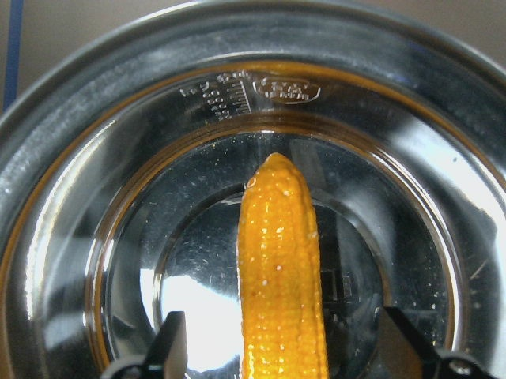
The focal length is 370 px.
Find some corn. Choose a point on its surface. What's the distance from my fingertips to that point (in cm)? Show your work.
Where the fingertips would meet: pixel (282, 324), depth ≈ 16.0 cm
Corn: pixel (278, 250), depth ≈ 16.1 cm
Forward = object depth - fingertip depth = 16.1 - 16.0 = 0.1 cm
Right of the fingertips ≈ -0.2 cm
Down from the fingertips ≈ -3.2 cm
Distance = √(forward² + right² + down²) = √(0.1² + (-0.2)² + (-3.2)²) = 3.2 cm
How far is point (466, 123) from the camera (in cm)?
13.3
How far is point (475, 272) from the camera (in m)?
0.164
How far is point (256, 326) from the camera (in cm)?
15.9
